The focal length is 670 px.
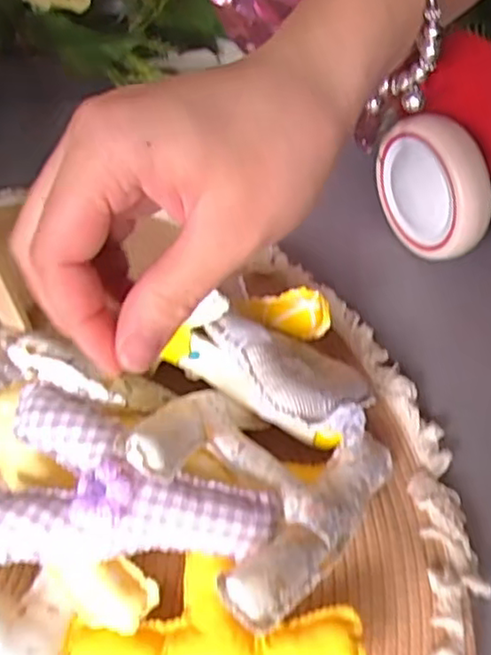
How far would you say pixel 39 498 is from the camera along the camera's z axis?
0.444 meters

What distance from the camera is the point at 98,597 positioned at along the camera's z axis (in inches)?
17.49

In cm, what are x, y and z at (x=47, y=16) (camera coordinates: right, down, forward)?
(-22.4, -35.1, 73.4)

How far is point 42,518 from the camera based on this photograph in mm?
432

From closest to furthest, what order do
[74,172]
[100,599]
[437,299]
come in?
[74,172] → [100,599] → [437,299]

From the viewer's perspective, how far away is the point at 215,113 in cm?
20.4

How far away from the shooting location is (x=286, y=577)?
418 mm

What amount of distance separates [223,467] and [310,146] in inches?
12.12

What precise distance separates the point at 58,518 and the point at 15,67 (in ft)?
2.100

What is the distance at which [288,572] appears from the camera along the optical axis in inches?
16.54

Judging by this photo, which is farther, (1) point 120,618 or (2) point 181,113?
(1) point 120,618

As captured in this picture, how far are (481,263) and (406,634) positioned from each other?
386 mm

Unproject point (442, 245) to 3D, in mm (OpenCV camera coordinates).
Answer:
(203, -85, 671)

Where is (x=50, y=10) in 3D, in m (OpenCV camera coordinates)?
(-0.214, -0.349, 0.715)

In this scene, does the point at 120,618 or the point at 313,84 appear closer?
the point at 313,84

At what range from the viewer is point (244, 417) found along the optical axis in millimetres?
534

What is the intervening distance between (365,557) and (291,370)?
148mm

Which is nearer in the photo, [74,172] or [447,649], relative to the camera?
[74,172]

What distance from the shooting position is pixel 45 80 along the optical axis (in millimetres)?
873

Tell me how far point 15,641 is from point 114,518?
99 millimetres

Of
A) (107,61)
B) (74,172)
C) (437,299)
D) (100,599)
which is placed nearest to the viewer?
(74,172)

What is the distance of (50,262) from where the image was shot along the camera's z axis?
0.681ft

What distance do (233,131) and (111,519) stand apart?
29.6 centimetres
